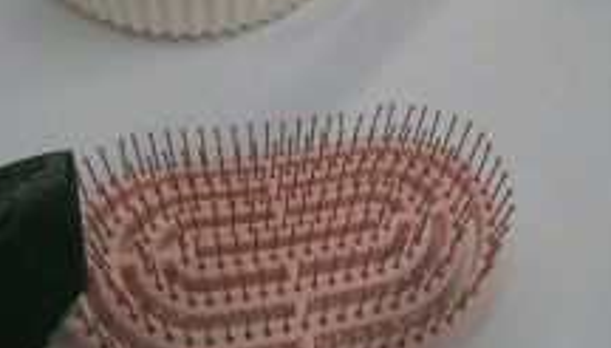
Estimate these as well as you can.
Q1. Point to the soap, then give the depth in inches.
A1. This photo doesn't show any soap.

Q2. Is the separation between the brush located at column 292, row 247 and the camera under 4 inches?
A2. no

